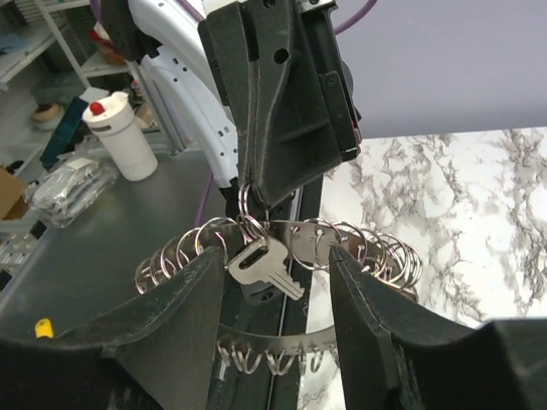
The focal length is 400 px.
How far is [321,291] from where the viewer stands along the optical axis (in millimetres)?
565

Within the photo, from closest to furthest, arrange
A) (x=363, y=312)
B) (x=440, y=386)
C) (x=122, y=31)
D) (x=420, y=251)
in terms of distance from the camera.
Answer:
(x=440, y=386), (x=363, y=312), (x=122, y=31), (x=420, y=251)

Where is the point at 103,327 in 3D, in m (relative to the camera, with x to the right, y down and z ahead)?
(-0.033, 0.024, 0.077)

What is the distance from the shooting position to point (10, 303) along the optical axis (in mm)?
683

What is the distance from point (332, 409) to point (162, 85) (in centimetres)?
44.6

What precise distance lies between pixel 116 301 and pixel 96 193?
28.3cm

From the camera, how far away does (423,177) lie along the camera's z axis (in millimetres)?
678

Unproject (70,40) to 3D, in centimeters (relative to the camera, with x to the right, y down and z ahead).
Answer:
(-126.0, -102.3, 248.3)

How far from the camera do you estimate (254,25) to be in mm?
201

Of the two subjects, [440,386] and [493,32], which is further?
[493,32]

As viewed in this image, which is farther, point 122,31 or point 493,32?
point 493,32

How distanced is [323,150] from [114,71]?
251.0 centimetres

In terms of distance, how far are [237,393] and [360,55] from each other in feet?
1.898

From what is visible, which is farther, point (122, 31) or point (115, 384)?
point (122, 31)

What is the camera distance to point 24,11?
98.33 inches

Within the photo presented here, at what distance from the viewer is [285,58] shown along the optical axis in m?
0.197

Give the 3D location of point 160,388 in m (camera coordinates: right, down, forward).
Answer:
(-0.022, 0.036, 0.079)

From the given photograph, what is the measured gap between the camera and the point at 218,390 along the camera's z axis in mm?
498

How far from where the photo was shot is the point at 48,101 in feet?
8.990

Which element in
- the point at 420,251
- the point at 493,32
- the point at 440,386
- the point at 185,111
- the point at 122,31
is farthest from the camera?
the point at 493,32

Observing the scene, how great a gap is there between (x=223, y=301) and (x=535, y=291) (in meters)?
0.424

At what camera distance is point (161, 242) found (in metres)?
0.702

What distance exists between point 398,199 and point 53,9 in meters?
2.288
